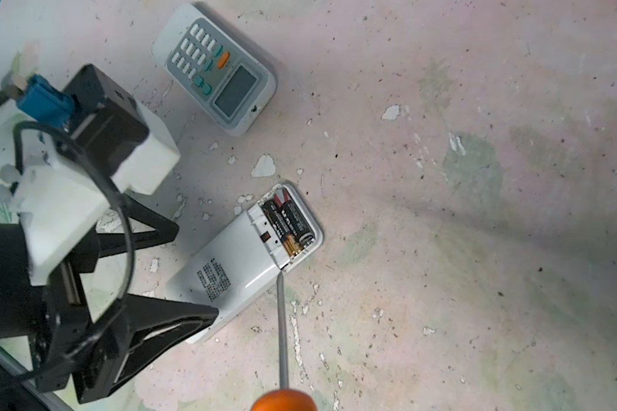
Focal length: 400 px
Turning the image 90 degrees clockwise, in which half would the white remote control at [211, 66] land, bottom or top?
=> Top
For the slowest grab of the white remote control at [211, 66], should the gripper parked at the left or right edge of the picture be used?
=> Right
